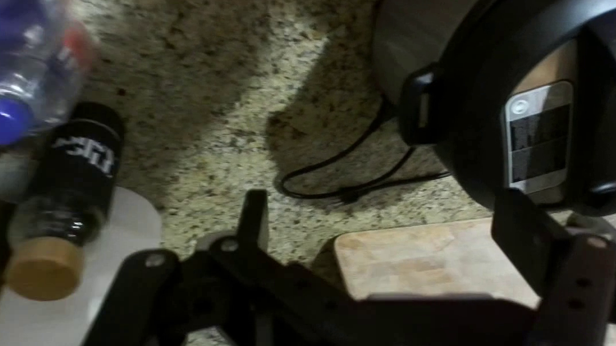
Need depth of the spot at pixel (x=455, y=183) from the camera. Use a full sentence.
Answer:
The spot at pixel (x=455, y=183) is at a depth of 65.6cm.
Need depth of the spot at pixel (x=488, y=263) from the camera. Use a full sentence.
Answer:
The spot at pixel (x=488, y=263) is at a depth of 61.7cm.
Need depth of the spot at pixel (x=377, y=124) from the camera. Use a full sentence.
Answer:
The spot at pixel (x=377, y=124) is at a depth of 55.2cm.
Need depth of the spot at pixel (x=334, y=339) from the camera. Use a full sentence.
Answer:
The spot at pixel (x=334, y=339) is at a depth of 7.6cm.
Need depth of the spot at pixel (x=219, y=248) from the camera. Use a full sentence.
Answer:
The spot at pixel (x=219, y=248) is at a depth of 11.3cm.
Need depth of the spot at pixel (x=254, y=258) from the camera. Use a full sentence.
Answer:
The spot at pixel (x=254, y=258) is at a depth of 11.0cm.
